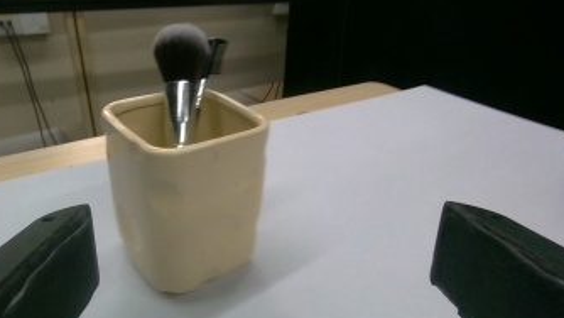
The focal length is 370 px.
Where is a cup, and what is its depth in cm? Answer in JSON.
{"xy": [186, 190], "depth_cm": 19.1}
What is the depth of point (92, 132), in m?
1.476
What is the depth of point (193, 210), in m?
0.202
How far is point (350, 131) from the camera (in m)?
0.471
